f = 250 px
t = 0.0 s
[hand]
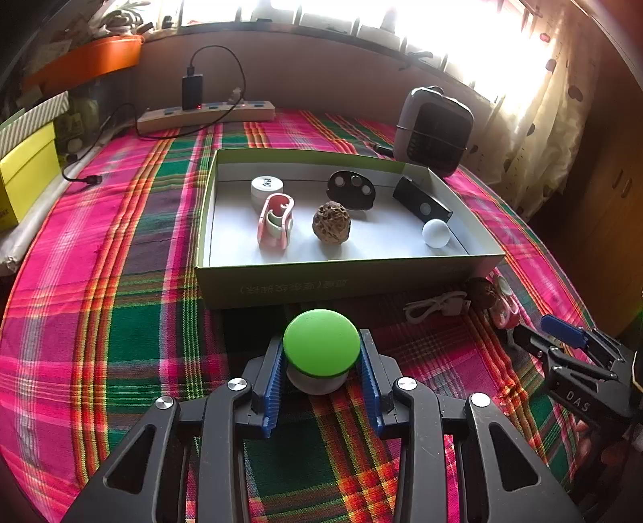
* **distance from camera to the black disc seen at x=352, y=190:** 21.8 centimeters
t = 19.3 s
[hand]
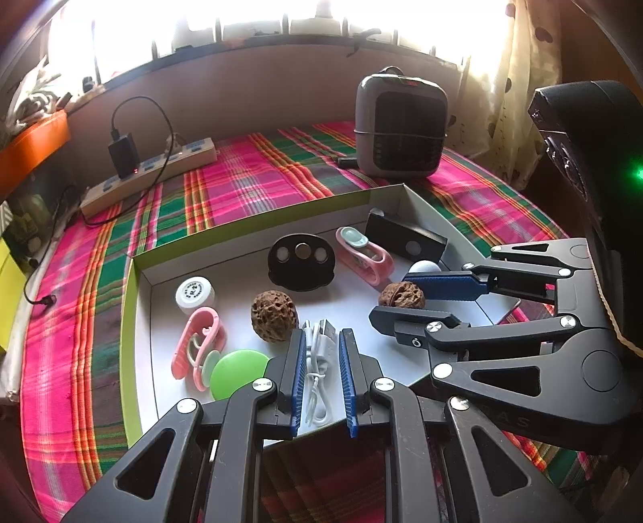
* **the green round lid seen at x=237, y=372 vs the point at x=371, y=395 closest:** The point at x=371, y=395
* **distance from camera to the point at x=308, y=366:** 12.5 centimeters
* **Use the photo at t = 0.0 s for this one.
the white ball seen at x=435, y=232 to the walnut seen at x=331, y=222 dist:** 10.1 centimeters
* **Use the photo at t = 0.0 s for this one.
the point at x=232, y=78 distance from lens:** 40.1 centimeters
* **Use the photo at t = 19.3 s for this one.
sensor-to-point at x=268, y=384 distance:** 7.9 centimeters
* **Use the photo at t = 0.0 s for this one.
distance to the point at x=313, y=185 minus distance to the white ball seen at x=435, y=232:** 3.5 centimeters
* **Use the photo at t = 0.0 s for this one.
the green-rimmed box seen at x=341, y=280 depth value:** 13.8 centimeters
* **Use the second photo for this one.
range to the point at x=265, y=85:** 39.5 centimeters
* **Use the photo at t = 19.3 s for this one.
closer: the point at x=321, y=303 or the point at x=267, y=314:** The point at x=267, y=314
